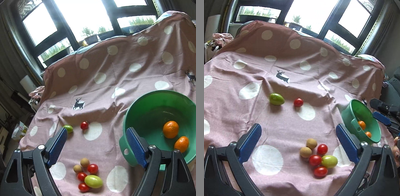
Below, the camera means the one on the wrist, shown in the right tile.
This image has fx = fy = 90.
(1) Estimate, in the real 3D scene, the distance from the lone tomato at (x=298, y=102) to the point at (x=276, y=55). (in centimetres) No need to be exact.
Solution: 36 centimetres
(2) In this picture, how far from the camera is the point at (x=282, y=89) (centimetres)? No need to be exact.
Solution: 29 centimetres
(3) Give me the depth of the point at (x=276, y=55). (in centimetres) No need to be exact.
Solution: 48 centimetres
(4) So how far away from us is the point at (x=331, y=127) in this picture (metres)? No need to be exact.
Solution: 0.27 metres
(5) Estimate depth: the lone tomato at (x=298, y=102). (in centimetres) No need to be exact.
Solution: 29 centimetres
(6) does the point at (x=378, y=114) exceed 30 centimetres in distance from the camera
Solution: no
